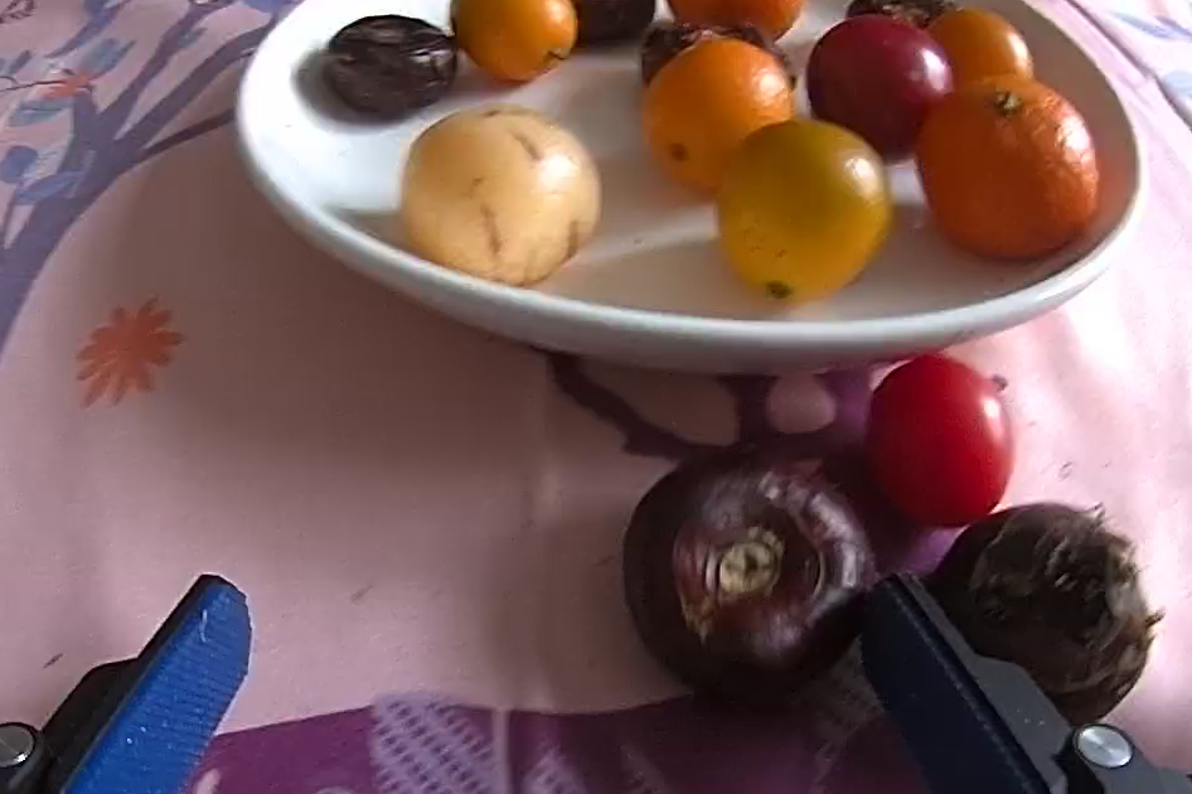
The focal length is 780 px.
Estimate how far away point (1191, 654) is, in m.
0.108
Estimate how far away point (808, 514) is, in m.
0.117
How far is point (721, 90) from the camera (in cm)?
16.6
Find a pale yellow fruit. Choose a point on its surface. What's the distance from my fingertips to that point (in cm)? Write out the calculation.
Where the fingertips would meet: pixel (549, 575), depth ≈ 13.1 cm
Pale yellow fruit: pixel (500, 194), depth ≈ 14.6 cm
Forward = object depth - fingertip depth = 14.6 - 13.1 = 1.5 cm
Right of the fingertips ≈ -0.9 cm
Down from the fingertips ≈ -6.9 cm
Total distance = √(forward² + right² + down²) = √(1.5² + (-0.9)² + (-6.9)²) = 7.1 cm
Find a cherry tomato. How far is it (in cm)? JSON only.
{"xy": [941, 450], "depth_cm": 12.2}
